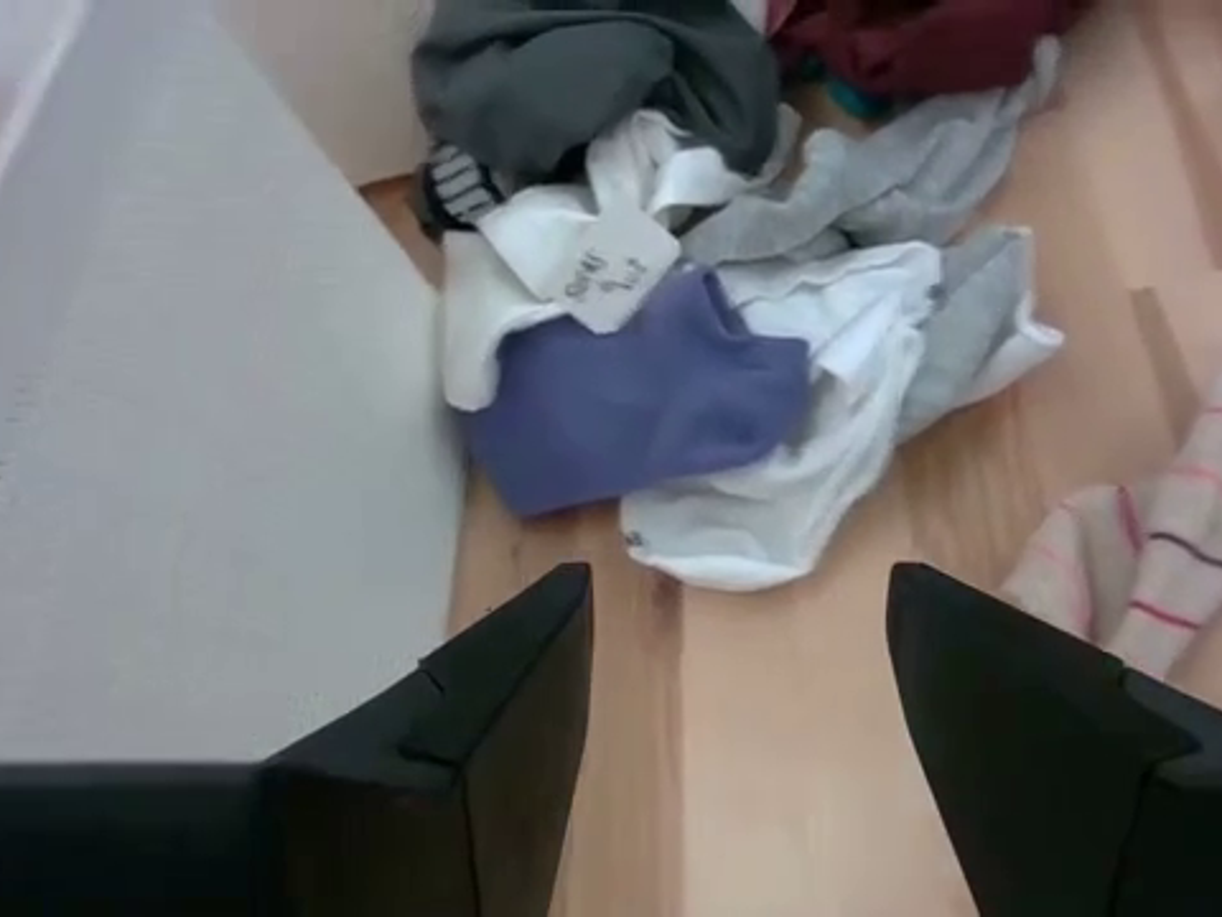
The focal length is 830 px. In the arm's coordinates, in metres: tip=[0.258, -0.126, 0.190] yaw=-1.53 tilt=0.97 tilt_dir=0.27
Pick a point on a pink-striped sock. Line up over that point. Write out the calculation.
Pink-striped sock: at (1190, 520)
Going straight down, the gripper lands at: (893, 838)
Offset right in the image ≈ 0.100 m
Offset up in the image ≈ 0.074 m
Image right, in the arm's axes = (cos(yaw), sin(yaw)) = (cos(-1.53), sin(-1.53)) = (0.041, -0.999)
Image up, in the arm's axes = (-sin(yaw), cos(yaw)) = (0.999, 0.041)
Move = offset right * image right + offset up * image up = 0.100 * (0.041, -0.999) + 0.074 * (0.999, 0.041) = (0.078, -0.097) m
New position = tip + move = (0.258, -0.126) + (0.078, -0.097) = (0.336, -0.223) m
Length of the move = sqrt(0.078^2 + (-0.097)^2) = 0.124 m
Already lined up (within 0.02 m)? 0.124 >= 0.02, so no
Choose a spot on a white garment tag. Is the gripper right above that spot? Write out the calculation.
White garment tag: at (599, 263)
Going straight down, the gripper lands at: (893, 838)
Offset right in the image ≈ -0.076 m
Offset up in the image ≈ 0.207 m
Image right, in the arm's axes = (cos(yaw), sin(yaw)) = (cos(-1.53), sin(-1.53)) = (0.041, -0.999)
Image up, in the arm's axes = (-sin(yaw), cos(yaw)) = (0.999, 0.041)
Move = offset right * image right + offset up * image up = -0.076 * (0.041, -0.999) + 0.207 * (0.999, 0.041) = (0.204, 0.084) m
New position = tip + move = (0.258, -0.126) + (0.204, 0.084) = (0.462, -0.042) m
Length of the move = sqrt(0.204^2 + 0.084^2) = 0.221 m
Lined up (within 0.02 m)? 0.221 >= 0.02, so no
